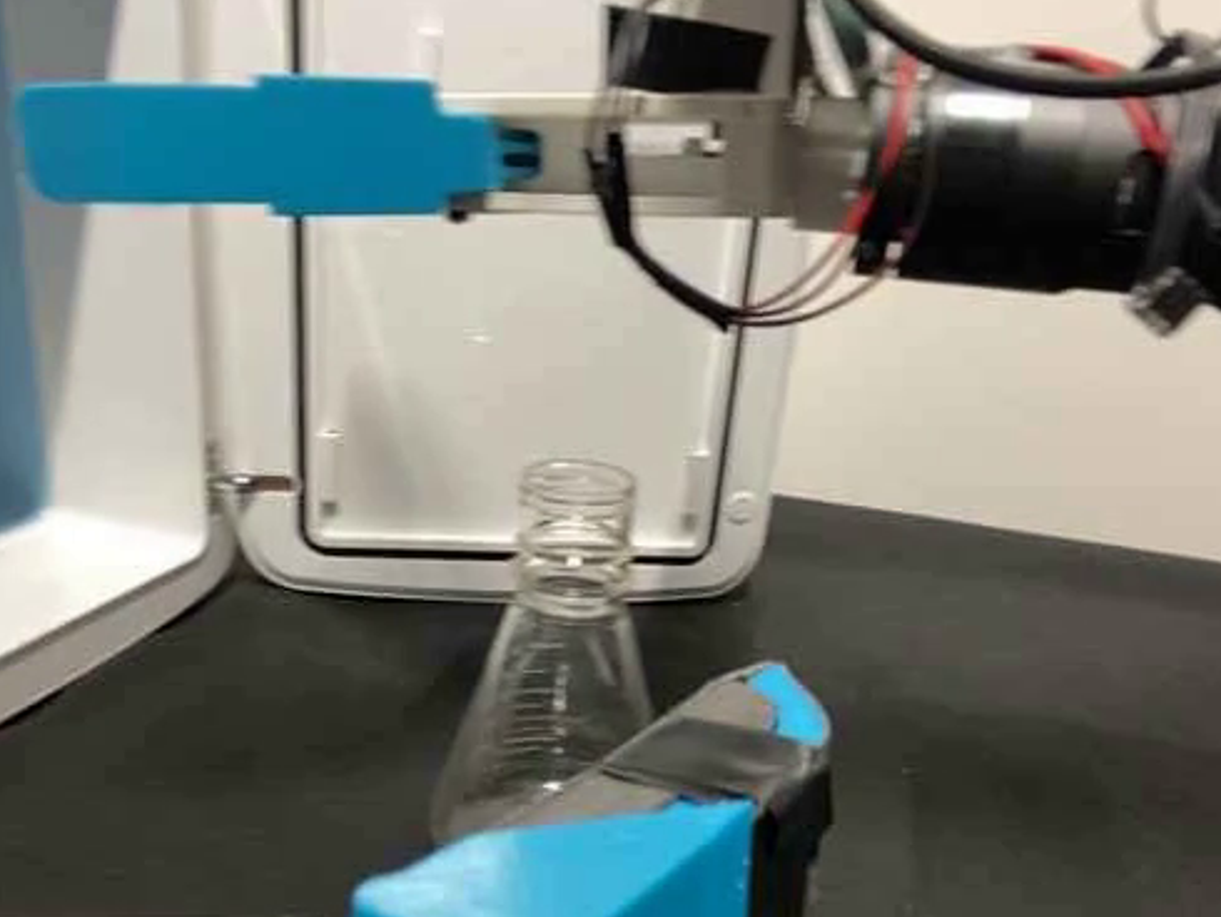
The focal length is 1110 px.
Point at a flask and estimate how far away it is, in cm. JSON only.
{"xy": [559, 696], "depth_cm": 33.0}
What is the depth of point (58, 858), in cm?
35.0
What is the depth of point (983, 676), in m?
0.54
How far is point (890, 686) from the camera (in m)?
0.52
